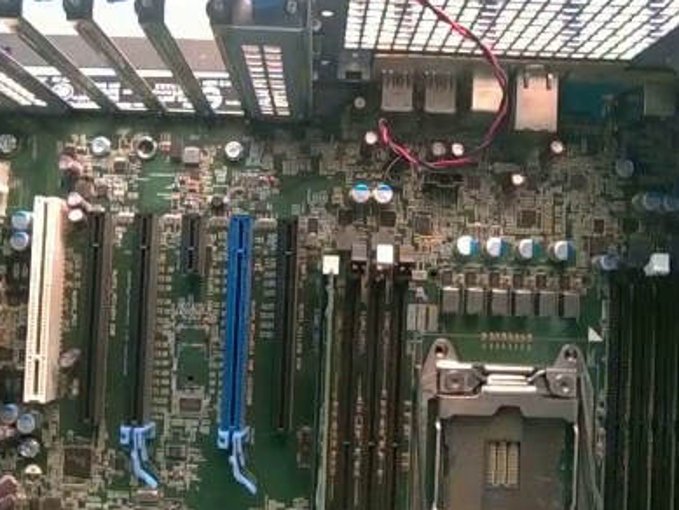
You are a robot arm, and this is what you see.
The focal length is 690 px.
**Question:** So how far away from us is the CPU socket @ (503, 453) in this picture? Give it in inches. No need to be exact.
**Answer:** The depth at the CPU socket @ (503, 453) is 12 in.

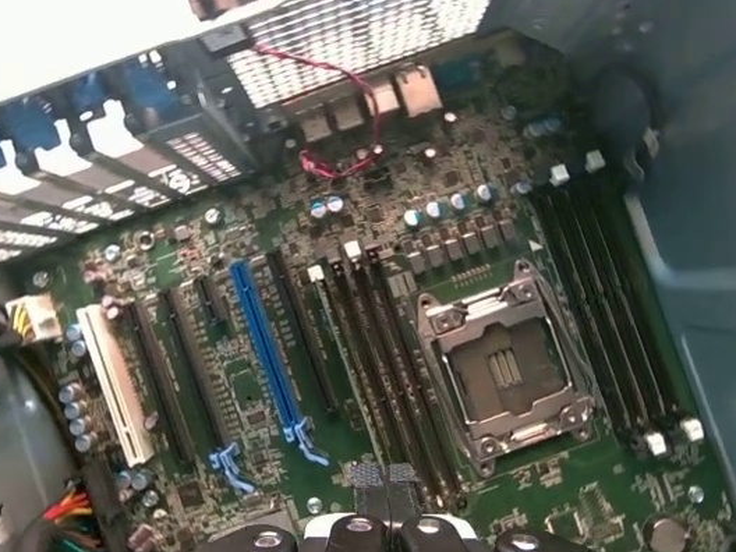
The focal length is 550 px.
**Question:** So how far away from us is the motherboard @ (234, 388) in this picture? Give it in inches. No need to be exact.
**Answer:** The depth at the motherboard @ (234, 388) is 12 in.

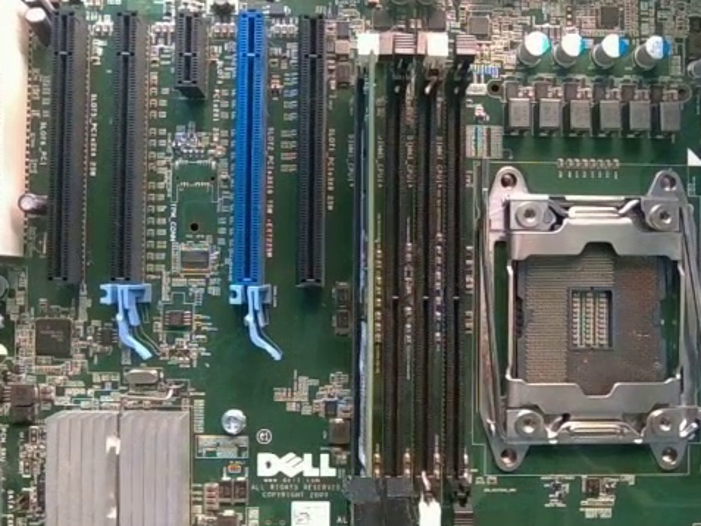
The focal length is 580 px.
**Question:** So how far away from us is the ram @ (366, 281) in this picture? Give it in inches. No need to be exact.
**Answer:** The depth at the ram @ (366, 281) is 7 in.

